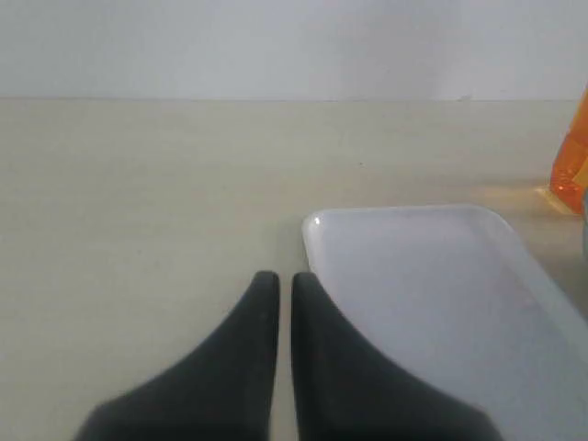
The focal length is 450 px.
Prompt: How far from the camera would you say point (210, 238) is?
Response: Its depth is about 16.6 in.

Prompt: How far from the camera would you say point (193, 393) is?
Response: Its depth is about 2.4 in.

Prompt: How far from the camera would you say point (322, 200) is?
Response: Its depth is about 18.9 in.

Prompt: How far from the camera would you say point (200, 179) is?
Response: Its depth is about 20.0 in.

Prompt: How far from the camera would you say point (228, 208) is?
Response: Its depth is about 18.3 in.

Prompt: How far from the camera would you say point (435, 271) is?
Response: Its depth is about 15.4 in.

